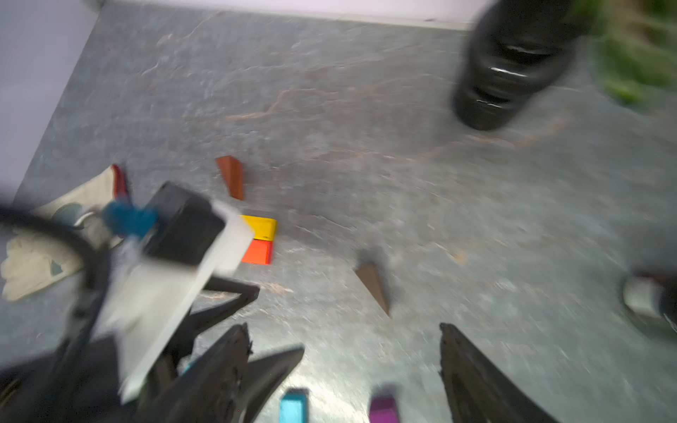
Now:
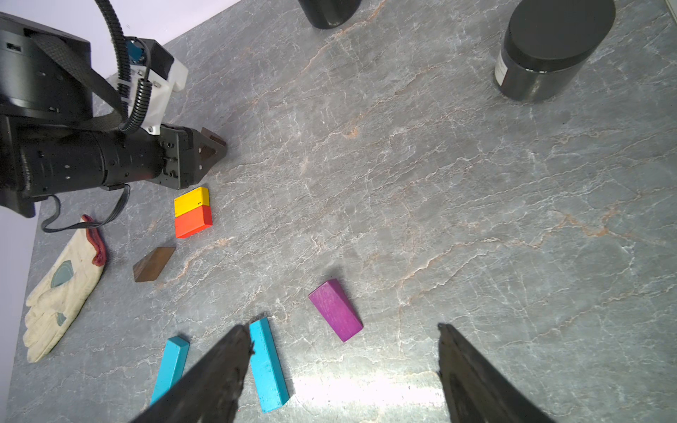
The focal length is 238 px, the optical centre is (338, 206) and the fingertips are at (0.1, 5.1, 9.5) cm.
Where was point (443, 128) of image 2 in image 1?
[550, 307]
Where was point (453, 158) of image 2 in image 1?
[550, 343]
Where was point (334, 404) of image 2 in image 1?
out of view
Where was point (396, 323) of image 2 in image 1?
out of view
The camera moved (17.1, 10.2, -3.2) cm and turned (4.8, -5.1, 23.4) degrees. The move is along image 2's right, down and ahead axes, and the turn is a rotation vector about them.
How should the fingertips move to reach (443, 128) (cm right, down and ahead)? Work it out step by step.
Match in image 1: (550, 307)
Lens distortion: small
Without the rotation = (550, 307) rotated by (-4.8, 5.1, -23.4) degrees = (628, 232)
Shift in x = 628 − 443 = 185 px
Pixels from centre = 628 − 338 = 290 px
Depth = (focal length × move right − pixels from centre × move ahead) / shift = (238 × 17.1 − 290 × (-3.2)) / 185 = (4069.8 − (-928)) / 185 = 4997.8 / 185 = 27.0 cm
Right of the camera ≈ 11.8 cm
Down from the camera ≈ -8.3 cm
From the fingertips = (right, down, depth) − fingertips = (11.8, -8.3, 27.0) − (0.1, 5.1, 9.5) = (11.7, -13.4, 17.5) cm
Between the fingers? no
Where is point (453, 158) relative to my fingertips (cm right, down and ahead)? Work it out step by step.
Match in image 1: (550, 343)
Lens distortion: small
Without the rotation = (550, 343) rotated by (-4.8, 5.1, -23.4) degrees = (649, 270)
Shift in x = 649 − 453 = 196 px
Pixels from centre = 649 − 338 = 311 px
Depth = (focal length × move right − pixels from centre × move ahead) / shift = (238 × 17.1 − 311 × (-3.2)) / 196 = (4069.8 − (-995.2)) / 196 = 5065 / 196 = 25.8 cm
Right of the camera ≈ 12.4 cm
Down from the camera ≈ -4.9 cm
From the fingertips = (right, down, depth) − fingertips = (12.4, -4.9, 25.8) − (0.1, 5.1, 9.5) = (12.3, -10.0, 16.3) cm
Between the fingers? no
